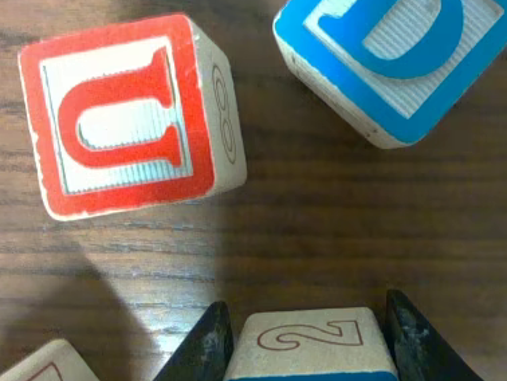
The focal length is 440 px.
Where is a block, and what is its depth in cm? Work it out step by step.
Pixel: (129, 89)
Edges: (117, 24), (149, 205)
Size in pixels = √((149 - 117)² + (205 - 24)²) = 184 px
Real size ≈ 3.0 cm
Distance from the camera = focal length × real size / size in pixels = 440 × 3.0 / 184 = 7.2 cm
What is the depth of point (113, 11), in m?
0.101
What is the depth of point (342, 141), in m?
0.099
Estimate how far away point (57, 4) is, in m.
0.102
